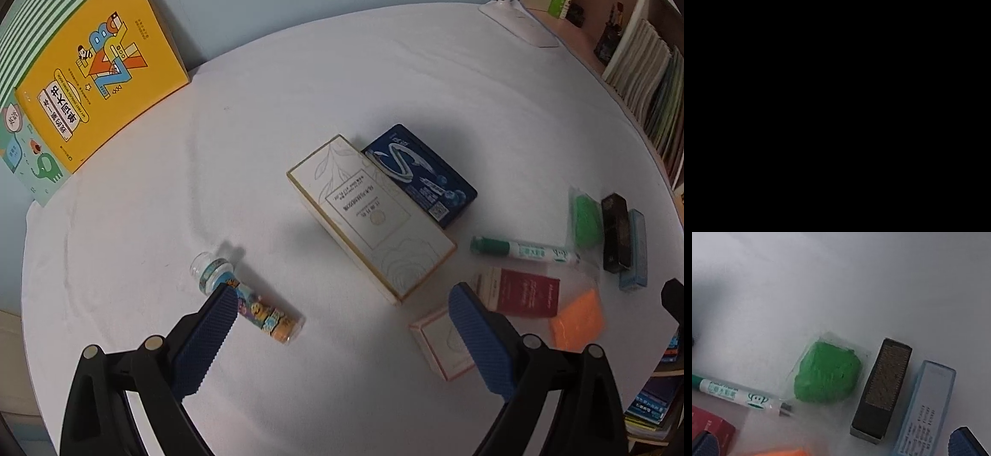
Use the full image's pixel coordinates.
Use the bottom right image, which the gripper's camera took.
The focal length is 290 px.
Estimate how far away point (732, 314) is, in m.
0.273
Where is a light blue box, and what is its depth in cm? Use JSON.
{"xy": [921, 418], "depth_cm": 19.1}
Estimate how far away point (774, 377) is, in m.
0.241
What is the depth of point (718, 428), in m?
0.196
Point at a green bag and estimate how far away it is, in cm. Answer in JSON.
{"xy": [827, 371], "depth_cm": 22.6}
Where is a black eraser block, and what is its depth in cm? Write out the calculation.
Position in the image: (882, 387)
Edge pixels: (864, 440), (900, 342)
Apparent size = sqrt((900 - 864)**2 + (440 - 342)**2) = 104 px
True size ~ 7.9 cm
Depth = focal length * true size / apparent size = 290 * 7.9 / 104 = 22.0 cm
